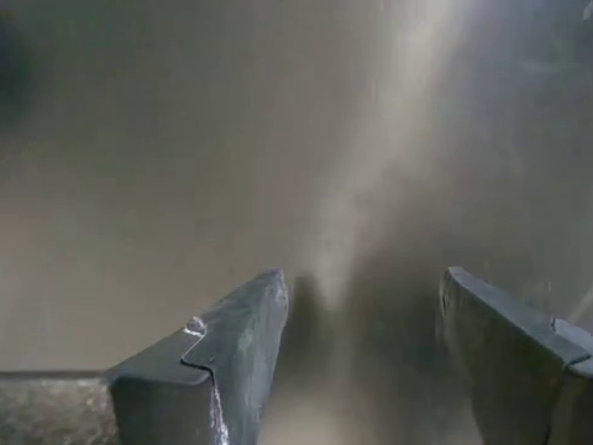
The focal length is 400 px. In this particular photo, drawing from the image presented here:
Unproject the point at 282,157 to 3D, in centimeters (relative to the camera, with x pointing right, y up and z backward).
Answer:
(-0.5, 2.3, -14.5)

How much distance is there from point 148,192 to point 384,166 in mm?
85

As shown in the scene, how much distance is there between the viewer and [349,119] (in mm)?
143

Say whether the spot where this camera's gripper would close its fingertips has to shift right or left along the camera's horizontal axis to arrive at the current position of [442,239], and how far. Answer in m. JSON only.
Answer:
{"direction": "right", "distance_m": 0.027}

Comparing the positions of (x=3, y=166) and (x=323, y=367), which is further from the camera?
(x=3, y=166)

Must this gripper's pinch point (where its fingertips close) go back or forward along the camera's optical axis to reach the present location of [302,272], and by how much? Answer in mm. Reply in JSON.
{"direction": "forward", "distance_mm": 28}

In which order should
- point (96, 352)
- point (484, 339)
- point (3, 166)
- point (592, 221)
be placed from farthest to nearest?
point (3, 166)
point (96, 352)
point (592, 221)
point (484, 339)

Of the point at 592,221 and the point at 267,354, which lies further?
the point at 592,221

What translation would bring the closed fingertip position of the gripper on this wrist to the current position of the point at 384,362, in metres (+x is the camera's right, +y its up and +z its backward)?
(0.007, -0.026, -0.018)

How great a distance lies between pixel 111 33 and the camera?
0.168 meters

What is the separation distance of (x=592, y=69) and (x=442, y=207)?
0.234ft

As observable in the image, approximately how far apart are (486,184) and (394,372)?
0.068 m

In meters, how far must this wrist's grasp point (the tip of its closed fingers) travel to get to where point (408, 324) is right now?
0.028

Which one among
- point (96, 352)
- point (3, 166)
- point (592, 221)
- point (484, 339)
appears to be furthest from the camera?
point (3, 166)

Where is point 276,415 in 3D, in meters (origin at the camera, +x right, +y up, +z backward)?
(-0.006, -0.061, -0.129)

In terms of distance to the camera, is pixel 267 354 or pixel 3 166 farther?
pixel 3 166

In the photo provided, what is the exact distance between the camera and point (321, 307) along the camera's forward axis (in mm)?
132

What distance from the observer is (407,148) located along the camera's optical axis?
0.137 metres

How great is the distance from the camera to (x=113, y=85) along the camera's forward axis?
163mm

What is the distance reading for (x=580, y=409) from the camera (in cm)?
5.3

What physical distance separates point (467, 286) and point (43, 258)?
0.477 feet

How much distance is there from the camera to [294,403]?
129 millimetres

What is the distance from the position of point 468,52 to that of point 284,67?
6.7 cm

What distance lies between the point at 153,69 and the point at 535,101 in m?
0.141

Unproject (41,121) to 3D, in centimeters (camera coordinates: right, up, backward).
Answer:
(-9.8, 3.9, -16.6)

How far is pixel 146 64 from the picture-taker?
162 mm

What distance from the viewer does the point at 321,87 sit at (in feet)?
0.482
